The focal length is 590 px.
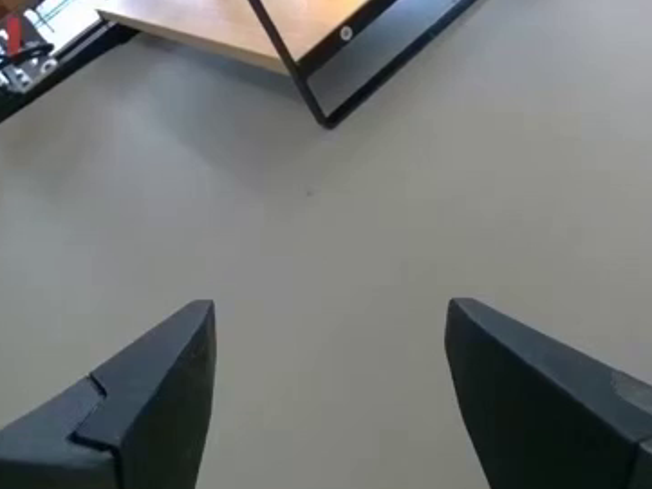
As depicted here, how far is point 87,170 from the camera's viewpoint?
412 millimetres

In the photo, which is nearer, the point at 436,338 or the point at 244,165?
the point at 436,338

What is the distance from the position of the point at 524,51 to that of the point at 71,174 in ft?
1.01

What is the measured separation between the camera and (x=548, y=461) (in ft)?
0.26

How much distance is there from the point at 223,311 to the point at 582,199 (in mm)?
149

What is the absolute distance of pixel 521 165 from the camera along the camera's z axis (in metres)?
0.24

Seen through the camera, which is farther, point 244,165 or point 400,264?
point 244,165

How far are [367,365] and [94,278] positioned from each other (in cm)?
18.1

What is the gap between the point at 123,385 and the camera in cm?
7.4

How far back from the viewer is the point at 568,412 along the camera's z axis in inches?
2.88

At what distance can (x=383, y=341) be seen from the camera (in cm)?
21.1

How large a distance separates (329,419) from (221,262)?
0.357 feet

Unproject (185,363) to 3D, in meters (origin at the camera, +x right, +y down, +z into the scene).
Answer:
(-0.020, 0.017, 0.084)

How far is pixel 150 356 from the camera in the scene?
0.271ft

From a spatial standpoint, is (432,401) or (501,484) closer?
(501,484)

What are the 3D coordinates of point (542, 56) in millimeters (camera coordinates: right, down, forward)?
(97, -85, 274)

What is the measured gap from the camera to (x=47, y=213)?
396mm

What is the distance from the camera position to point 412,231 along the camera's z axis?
0.24 metres

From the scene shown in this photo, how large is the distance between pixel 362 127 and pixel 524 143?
0.287ft

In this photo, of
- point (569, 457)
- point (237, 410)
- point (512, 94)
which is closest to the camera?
point (569, 457)

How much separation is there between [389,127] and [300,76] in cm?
4.9

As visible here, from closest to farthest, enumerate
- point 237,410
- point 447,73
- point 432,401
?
point 432,401
point 237,410
point 447,73

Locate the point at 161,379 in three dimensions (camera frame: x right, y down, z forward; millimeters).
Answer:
(-21, 17, 75)
